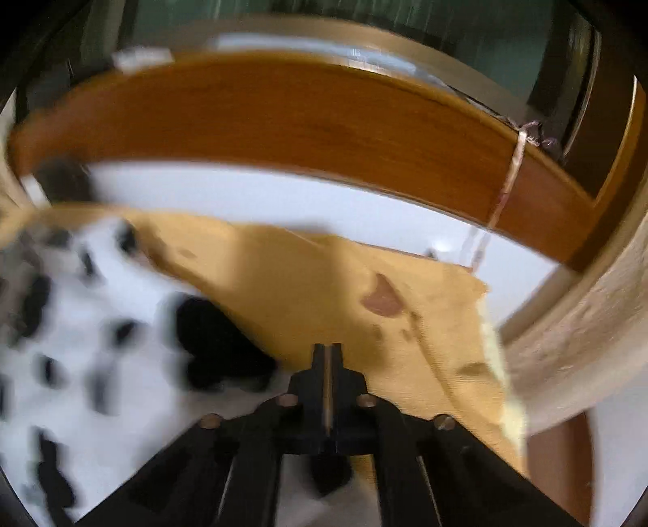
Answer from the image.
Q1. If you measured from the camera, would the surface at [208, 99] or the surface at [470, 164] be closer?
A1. surface at [208, 99]

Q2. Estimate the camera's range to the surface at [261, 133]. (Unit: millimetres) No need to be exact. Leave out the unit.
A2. 208

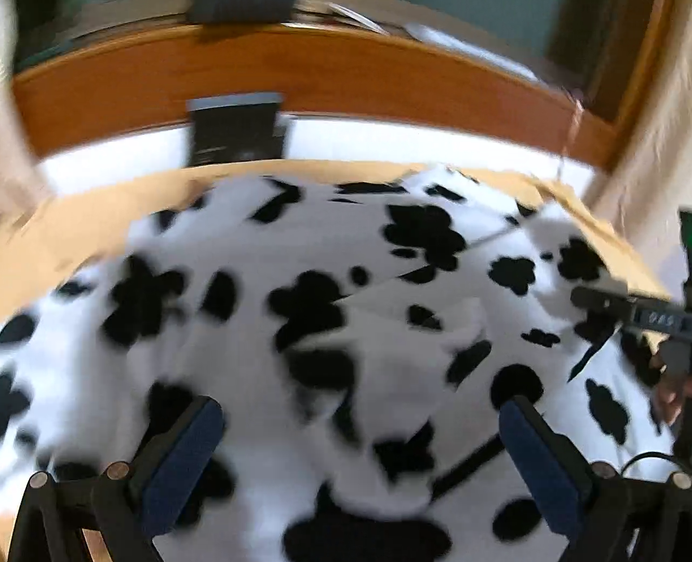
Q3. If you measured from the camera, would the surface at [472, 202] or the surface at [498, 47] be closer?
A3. surface at [472, 202]

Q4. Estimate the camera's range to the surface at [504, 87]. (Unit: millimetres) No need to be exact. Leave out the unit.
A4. 382

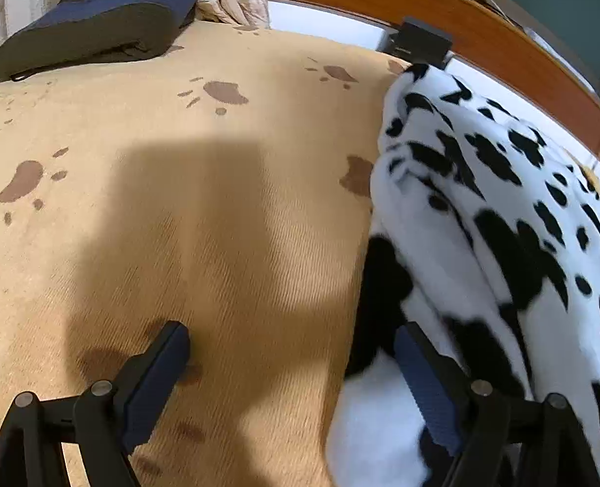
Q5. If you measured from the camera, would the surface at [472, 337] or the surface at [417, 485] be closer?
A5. surface at [417, 485]

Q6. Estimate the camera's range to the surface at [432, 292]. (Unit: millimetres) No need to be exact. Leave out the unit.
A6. 129

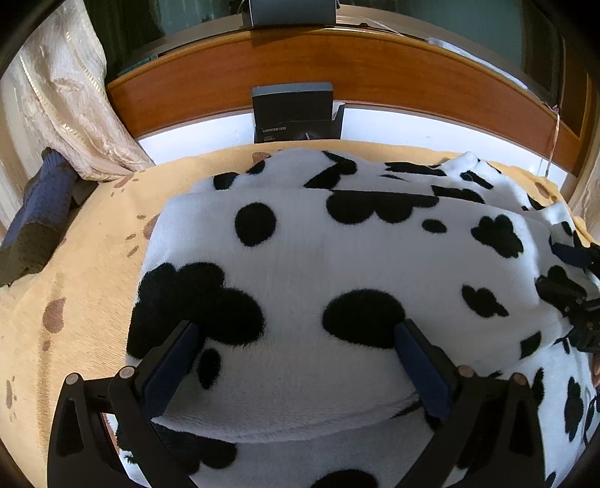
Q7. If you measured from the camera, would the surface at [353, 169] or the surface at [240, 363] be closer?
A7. surface at [240, 363]

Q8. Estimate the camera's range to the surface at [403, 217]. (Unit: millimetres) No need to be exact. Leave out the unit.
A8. 134

